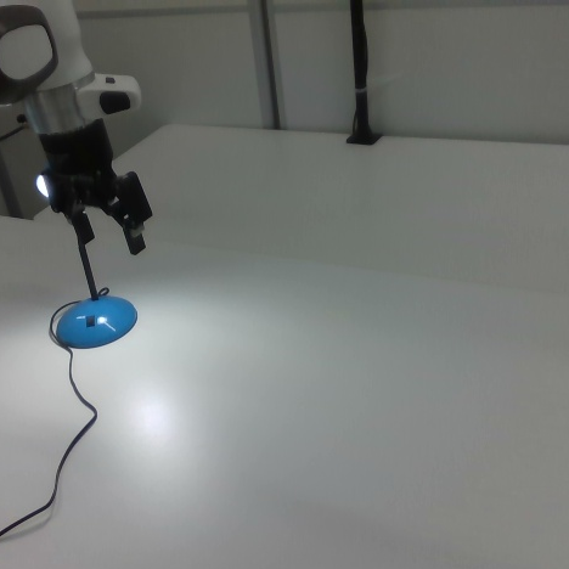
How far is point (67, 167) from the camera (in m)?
0.840
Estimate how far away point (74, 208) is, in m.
0.916
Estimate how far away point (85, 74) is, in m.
0.807
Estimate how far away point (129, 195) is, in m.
0.849
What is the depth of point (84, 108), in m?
0.806
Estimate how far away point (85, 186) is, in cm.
88.0
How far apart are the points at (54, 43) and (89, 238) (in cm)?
27.3
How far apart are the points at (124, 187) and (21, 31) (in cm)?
20.3
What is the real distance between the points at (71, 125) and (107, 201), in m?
0.105
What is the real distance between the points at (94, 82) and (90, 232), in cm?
21.6
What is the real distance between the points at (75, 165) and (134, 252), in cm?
12.6
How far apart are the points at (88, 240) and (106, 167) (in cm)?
13.6
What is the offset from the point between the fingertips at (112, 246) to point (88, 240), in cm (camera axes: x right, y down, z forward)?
-3.6, -0.9, 2.2
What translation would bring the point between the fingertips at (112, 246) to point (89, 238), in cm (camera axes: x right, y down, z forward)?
-3.5, -1.1, 2.4
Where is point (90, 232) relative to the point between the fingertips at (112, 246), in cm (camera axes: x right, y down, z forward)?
-3.3, -1.9, 2.4
